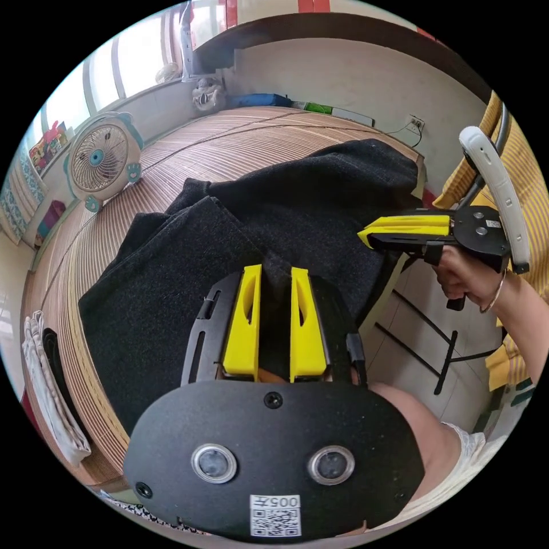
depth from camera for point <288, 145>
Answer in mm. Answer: 396 mm
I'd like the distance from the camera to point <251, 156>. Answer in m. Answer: 0.366 m
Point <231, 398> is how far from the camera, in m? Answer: 0.047 m
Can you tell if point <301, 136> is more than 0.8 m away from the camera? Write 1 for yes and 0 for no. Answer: 0
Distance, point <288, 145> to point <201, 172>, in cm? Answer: 27.2 cm
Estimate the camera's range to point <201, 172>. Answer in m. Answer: 0.348 m
